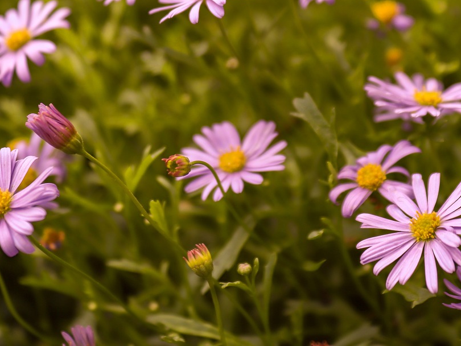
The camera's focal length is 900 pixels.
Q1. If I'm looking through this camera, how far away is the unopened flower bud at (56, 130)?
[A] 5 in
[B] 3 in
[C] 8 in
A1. C

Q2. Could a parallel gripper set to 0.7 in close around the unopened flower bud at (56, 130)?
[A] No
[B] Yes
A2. B

